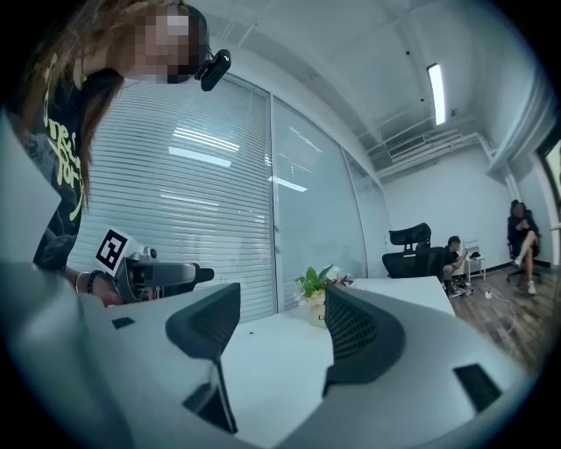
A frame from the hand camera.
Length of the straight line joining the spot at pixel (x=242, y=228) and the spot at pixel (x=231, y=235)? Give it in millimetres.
About 54 mm
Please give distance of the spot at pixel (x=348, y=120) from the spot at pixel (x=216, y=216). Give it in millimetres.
About 2866 mm
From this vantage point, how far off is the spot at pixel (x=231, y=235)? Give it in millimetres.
About 501 mm
